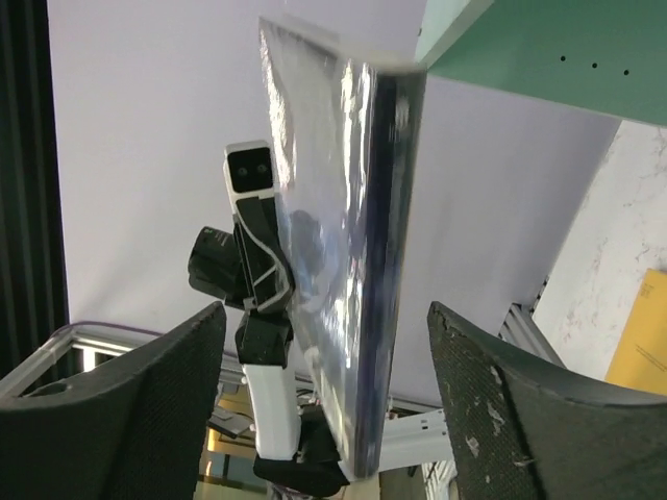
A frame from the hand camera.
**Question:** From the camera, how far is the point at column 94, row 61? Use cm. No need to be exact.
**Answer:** It's 69 centimeters away.

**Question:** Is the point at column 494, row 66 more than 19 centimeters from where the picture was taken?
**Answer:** yes

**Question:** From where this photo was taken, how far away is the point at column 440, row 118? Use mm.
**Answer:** That's 690 millimeters.

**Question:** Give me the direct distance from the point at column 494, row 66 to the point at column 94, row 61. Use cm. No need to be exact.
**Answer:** Roughly 65 centimeters.

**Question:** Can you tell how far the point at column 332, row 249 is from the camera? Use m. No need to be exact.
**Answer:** The depth is 0.17 meters.

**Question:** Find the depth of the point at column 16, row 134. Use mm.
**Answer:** That's 1972 millimeters.

